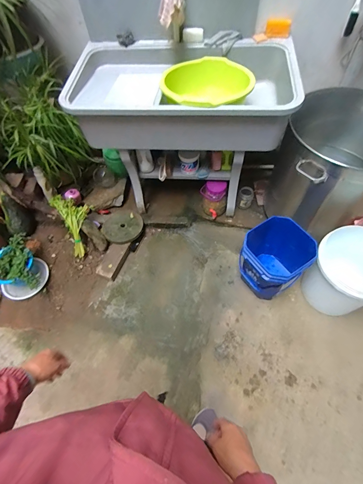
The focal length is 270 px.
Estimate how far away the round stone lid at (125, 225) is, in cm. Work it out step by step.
Opposite edges: (101, 226), (143, 226)
Real span ≈ 25.2 cm
Span in pixels = 143 - 101 = 42 px
Depth = focal length × real span / span in pixels = 270 × 25.2 / 42 = 162.0 cm
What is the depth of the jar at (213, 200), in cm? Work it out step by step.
Opposite edges: (213, 180), (213, 219)
Real span ≈ 22.9 cm
Span in pixels = 219 - 180 = 39 px
Depth = focal length × real span / span in pixels = 270 × 22.9 / 39 = 158.5 cm
